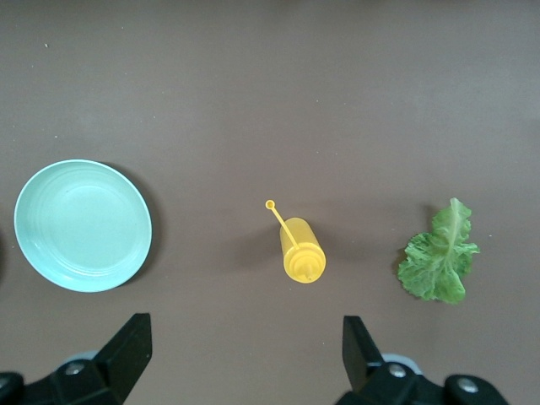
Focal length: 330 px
Relative to the lettuce leaf, is a rightward gripper move in the camera view a move toward or away from it?
toward

Which side of the yellow squeeze bottle @ (x=305, y=259) would I tap, left or right as seen in the image, to move it closer to the lettuce leaf?
left

